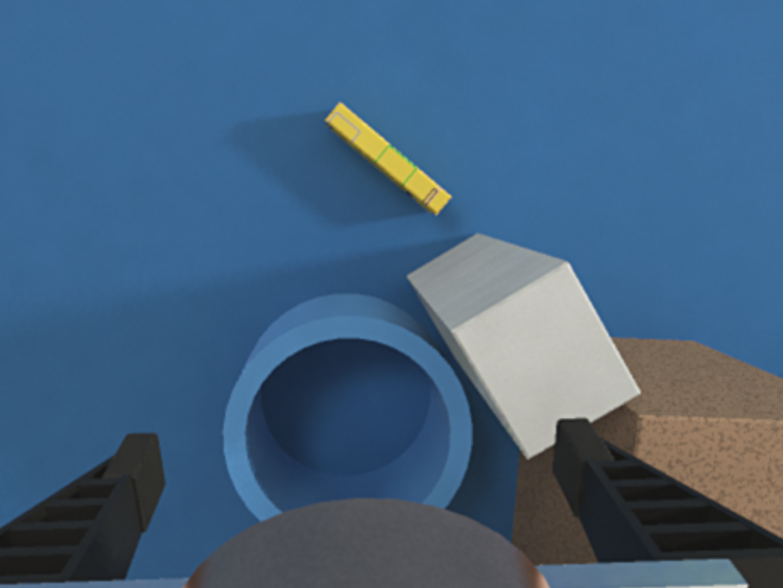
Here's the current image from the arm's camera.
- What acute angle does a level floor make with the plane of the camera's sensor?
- ~11°
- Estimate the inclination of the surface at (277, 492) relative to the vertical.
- ~0°
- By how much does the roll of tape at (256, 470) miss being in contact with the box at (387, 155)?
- ~4.3 centimeters
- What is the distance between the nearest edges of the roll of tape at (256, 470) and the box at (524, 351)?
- ~0.4 centimeters
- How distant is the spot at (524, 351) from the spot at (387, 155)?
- ~10.6 centimeters
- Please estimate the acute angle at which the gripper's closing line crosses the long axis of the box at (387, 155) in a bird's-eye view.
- ~41°
